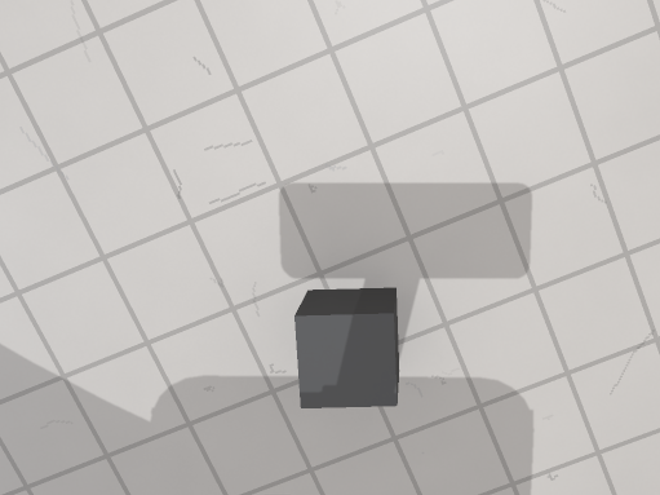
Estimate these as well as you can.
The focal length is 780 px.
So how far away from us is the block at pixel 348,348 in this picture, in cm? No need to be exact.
roughly 22 cm
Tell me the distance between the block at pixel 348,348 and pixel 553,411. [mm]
roughly 75 mm
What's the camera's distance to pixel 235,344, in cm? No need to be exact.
roughly 25 cm
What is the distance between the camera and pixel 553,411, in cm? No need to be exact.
roughly 24 cm
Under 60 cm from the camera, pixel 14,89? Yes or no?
yes
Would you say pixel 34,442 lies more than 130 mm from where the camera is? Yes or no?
yes
